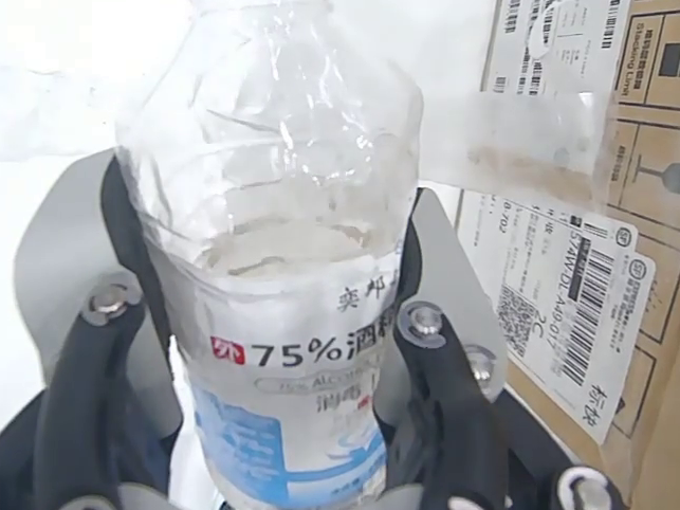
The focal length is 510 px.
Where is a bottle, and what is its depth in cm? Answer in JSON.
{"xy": [269, 158], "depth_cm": 8.9}
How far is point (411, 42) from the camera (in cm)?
28.3
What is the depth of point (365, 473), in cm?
13.1
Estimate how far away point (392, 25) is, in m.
0.28
